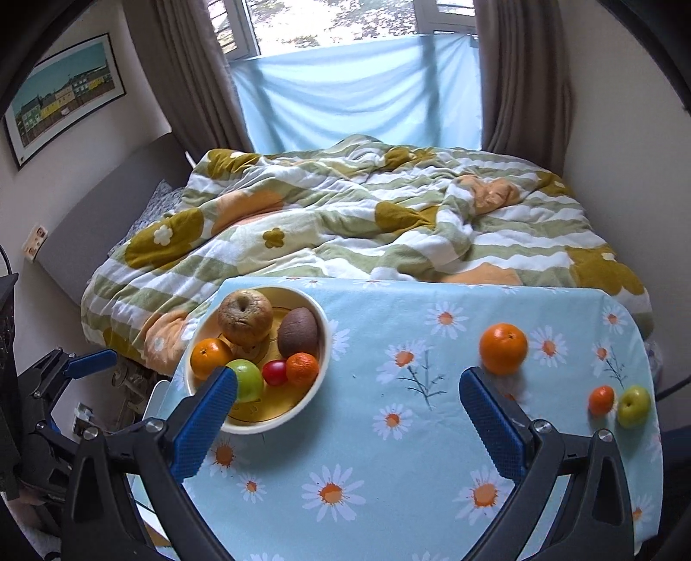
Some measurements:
**Question:** Check which of the surface at (504, 442) and the surface at (265, 360) is farther from the camera.
**Answer:** the surface at (265, 360)

**Question:** Which is closer: the surface at (149, 156), the surface at (318, 335)?
**Answer:** the surface at (318, 335)

**Question:** ok so the surface at (209, 253) and the surface at (386, 399), which one is further away from the camera in this shot
**Answer:** the surface at (209, 253)

**Question:** What is the distance between the camera and the surface at (305, 192)?
**Answer:** 86.9 centimeters

**Question:** What's the as-the-crow-flies distance from the surface at (265, 360) to the surface at (386, 399)?
**Answer:** 15.3 centimeters

**Question:** Could you tell me how far apart the surface at (149, 156) and the surface at (305, 192) really are?
**Answer:** 101.5 centimeters

